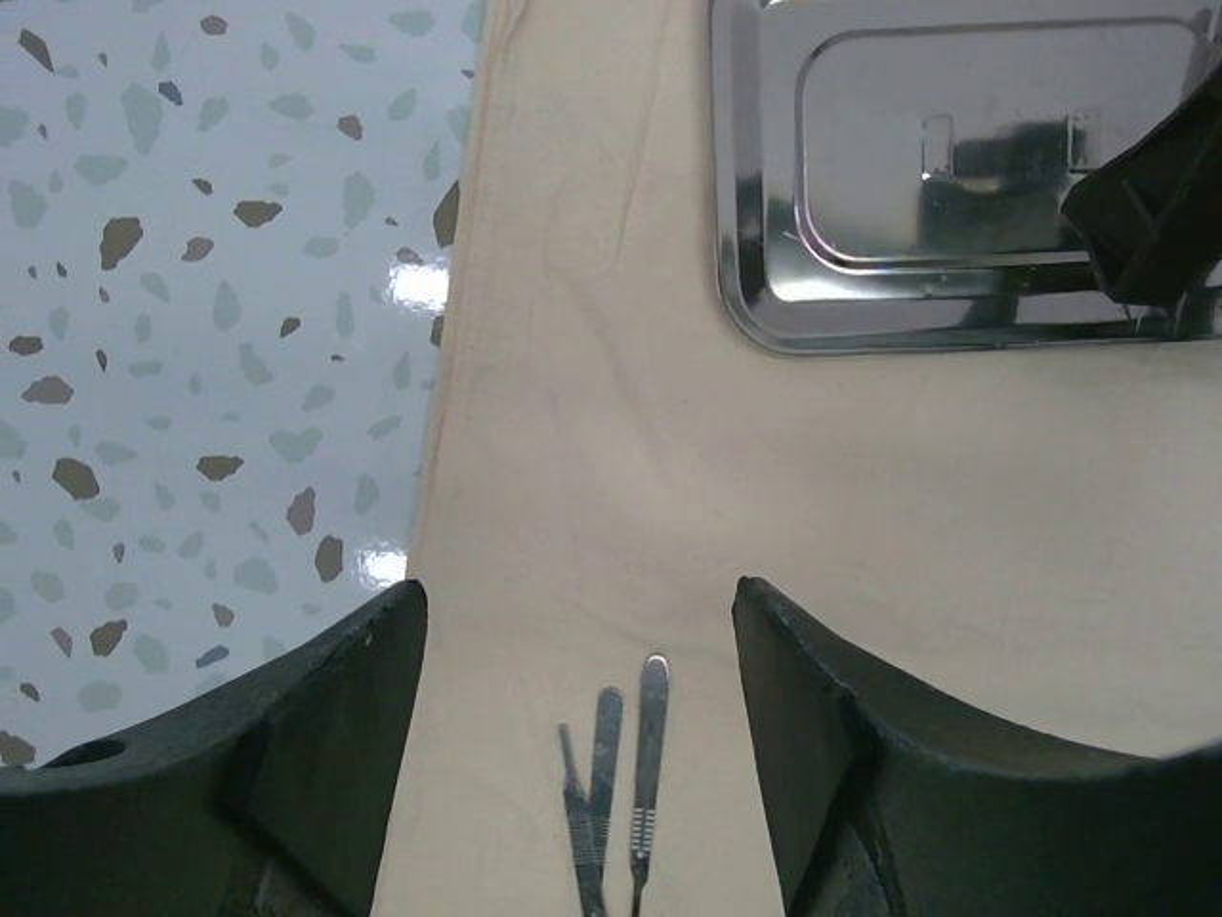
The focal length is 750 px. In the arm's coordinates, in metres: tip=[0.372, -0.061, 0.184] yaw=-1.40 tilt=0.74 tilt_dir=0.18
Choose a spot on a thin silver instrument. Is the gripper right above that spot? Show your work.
Thin silver instrument: at (655, 677)
Going straight down, the gripper lands at: (602, 482)
Error right in the image ≈ 0.024 m
Error up in the image ≈ -0.086 m
Image right, in the arm's axes = (cos(yaw), sin(yaw)) = (cos(-1.40), sin(-1.40)) = (0.170, -0.985)
Image up, in the arm's axes = (-sin(yaw), cos(yaw)) = (0.985, 0.170)
Move = error right · image right + error up · image up = 0.024 · (0.170, -0.985) + (-0.086) · (0.985, 0.170) = (-0.081, -0.038) m
New position = tip + move = (0.372, -0.061) + (-0.081, -0.038) = (0.291, -0.099) m
Length of the move = √((-0.081)² + (-0.038)²) = 0.089 m
Lined up (within 0.02 m)? 0.089 ≥ 0.02, so no
